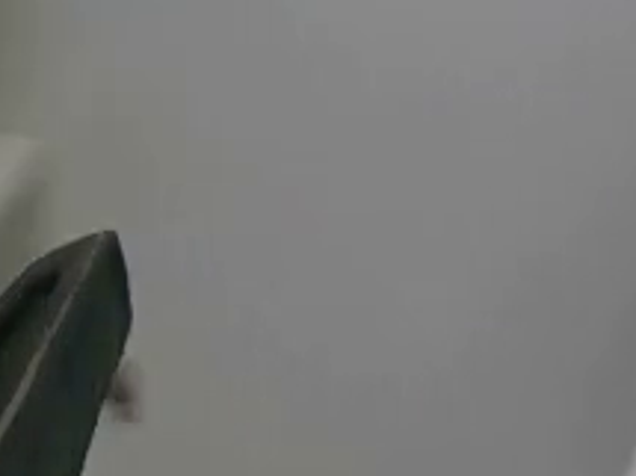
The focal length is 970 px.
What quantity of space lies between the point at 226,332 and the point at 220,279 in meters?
0.043

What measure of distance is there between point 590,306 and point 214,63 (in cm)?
27.7

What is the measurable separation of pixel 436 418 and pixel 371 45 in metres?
0.277

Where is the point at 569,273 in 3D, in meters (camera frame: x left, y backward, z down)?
(-0.159, -0.597, 0.023)

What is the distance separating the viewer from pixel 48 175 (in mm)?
601

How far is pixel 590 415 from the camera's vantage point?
65.6cm

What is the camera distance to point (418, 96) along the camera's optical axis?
543 mm

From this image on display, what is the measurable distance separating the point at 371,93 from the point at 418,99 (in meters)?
0.027

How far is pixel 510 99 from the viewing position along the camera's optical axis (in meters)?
0.538

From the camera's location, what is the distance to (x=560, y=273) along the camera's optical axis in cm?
59.7

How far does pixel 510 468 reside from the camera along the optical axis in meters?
0.690

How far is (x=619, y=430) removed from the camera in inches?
25.97

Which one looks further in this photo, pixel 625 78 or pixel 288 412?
pixel 288 412

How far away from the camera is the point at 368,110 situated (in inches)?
21.67

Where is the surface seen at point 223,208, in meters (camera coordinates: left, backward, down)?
(0.056, -0.598, -0.017)

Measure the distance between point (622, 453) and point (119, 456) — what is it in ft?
1.217

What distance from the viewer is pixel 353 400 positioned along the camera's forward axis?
671mm

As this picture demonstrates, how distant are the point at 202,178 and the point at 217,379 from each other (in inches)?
6.27

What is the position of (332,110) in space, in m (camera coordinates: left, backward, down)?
(-0.010, -0.553, -0.071)
